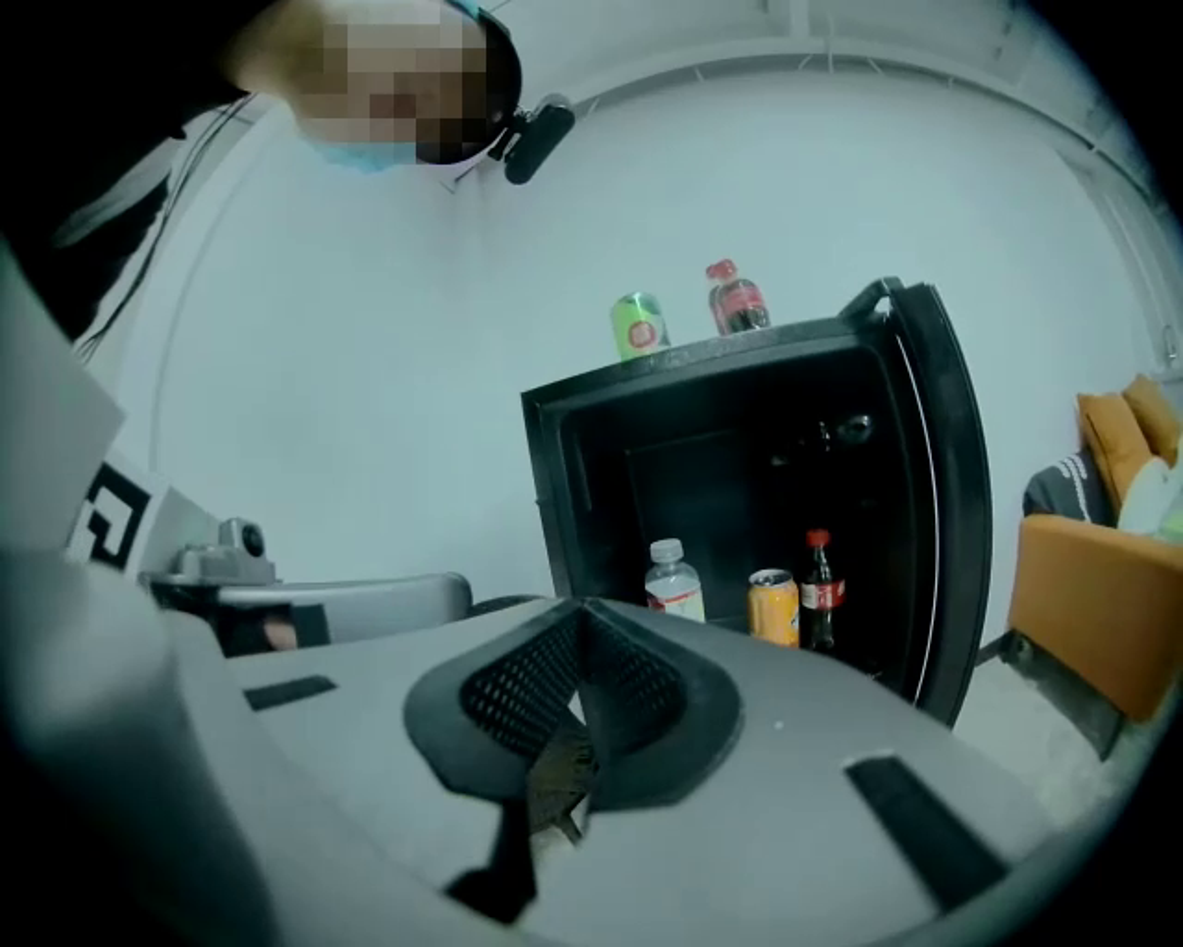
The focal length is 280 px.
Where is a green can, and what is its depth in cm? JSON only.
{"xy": [638, 324], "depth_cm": 29.6}
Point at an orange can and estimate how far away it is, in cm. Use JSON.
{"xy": [775, 609], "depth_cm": 26.6}
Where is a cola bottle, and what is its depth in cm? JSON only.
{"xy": [823, 590], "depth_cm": 25.8}
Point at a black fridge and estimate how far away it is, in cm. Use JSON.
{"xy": [557, 487], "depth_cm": 25.5}
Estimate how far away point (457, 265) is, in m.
1.050
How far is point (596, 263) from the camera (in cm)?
83.7
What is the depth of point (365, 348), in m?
0.650
